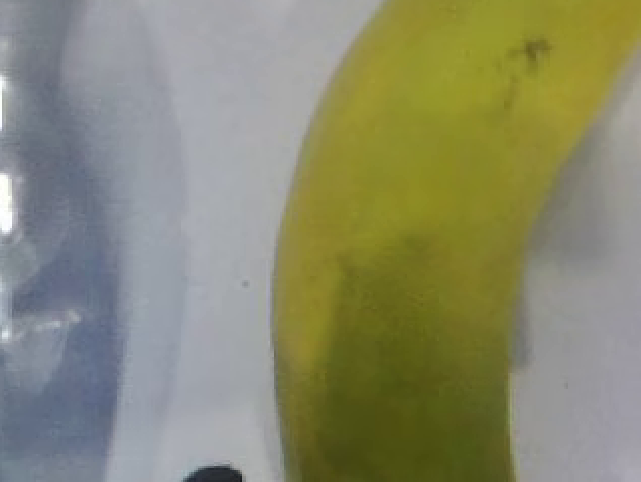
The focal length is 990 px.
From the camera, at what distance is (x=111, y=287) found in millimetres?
162

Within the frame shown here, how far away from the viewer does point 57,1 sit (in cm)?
16.0

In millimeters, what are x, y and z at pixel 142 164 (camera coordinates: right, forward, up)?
(-28, 161, 12)

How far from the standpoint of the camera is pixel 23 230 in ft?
0.532

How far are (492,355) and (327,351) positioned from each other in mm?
21

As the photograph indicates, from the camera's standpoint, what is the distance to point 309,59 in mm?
159

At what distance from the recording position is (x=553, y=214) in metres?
0.159

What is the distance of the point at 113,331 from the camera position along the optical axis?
0.162 metres

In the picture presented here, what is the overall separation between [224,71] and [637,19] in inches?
2.53

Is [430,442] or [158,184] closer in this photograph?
[430,442]

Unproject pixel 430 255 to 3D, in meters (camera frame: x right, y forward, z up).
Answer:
(0.014, 0.123, -0.002)

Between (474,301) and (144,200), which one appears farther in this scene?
(144,200)

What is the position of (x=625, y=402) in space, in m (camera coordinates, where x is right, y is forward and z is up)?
(0.051, 0.160, -0.027)

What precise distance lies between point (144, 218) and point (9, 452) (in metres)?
0.043

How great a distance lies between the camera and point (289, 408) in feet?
0.424

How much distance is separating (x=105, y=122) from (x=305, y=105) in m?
0.031

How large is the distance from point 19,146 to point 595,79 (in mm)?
89

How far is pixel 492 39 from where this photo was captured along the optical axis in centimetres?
12.7

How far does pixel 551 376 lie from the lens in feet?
0.525

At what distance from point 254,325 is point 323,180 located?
1.50 inches
